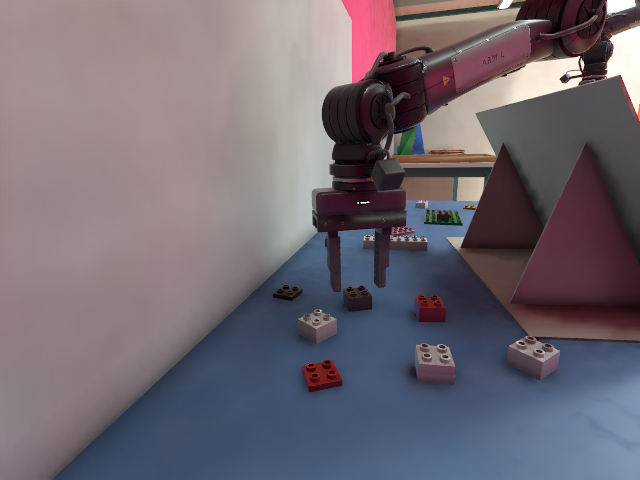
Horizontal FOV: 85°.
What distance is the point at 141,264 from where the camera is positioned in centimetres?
30.9

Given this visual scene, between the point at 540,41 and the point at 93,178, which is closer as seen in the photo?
the point at 93,178

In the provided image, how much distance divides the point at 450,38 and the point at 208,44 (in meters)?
3.861

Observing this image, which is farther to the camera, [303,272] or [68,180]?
[303,272]

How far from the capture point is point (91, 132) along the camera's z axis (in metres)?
0.256

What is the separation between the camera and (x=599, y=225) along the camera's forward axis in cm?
42.3

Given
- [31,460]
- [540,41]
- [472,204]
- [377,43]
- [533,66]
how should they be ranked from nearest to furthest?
[31,460] → [540,41] → [472,204] → [377,43] → [533,66]

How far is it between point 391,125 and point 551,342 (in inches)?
11.48

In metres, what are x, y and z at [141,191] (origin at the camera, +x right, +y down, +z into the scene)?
(-0.156, -0.042, 0.305)

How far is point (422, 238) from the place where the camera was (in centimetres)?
70.6

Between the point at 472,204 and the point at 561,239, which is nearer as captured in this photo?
the point at 561,239

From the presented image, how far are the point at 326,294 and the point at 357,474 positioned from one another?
29.0 centimetres

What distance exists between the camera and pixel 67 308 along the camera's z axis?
0.243 meters

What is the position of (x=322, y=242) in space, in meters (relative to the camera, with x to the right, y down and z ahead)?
(0.006, 0.006, 0.783)

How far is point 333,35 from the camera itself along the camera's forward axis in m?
0.957

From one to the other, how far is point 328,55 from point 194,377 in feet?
2.806

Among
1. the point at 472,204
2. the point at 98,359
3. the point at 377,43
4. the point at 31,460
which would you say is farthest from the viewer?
the point at 377,43

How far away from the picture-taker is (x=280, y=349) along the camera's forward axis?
37.8 centimetres

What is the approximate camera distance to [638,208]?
1.246 ft

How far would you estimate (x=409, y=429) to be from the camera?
10.57 inches

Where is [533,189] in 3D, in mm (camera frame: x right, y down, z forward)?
(386, -91, 632)

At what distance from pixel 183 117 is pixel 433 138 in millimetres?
3811

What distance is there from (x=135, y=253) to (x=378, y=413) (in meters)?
0.245
